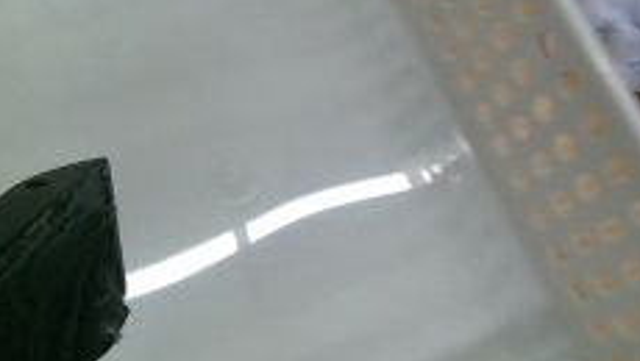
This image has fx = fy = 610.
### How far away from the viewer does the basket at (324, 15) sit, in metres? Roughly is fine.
0.26 m

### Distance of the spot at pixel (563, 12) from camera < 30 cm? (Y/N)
Y

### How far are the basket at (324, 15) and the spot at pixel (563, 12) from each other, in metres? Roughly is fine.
0.11 m

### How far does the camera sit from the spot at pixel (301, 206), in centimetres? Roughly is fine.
23 cm

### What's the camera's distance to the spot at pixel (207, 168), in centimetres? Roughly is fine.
23 cm

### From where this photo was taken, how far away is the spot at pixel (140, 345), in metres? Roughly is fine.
0.20 m

